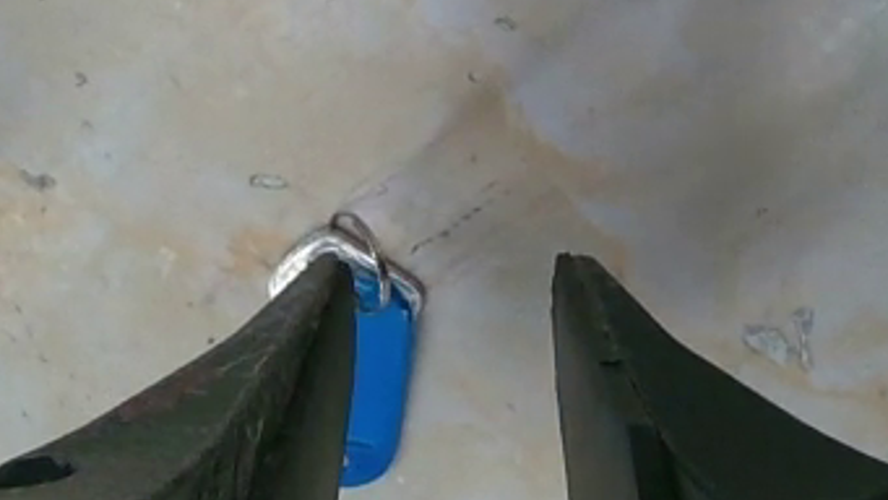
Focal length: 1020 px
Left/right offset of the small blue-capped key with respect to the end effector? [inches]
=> left 0.5in
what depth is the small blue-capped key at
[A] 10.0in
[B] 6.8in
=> B
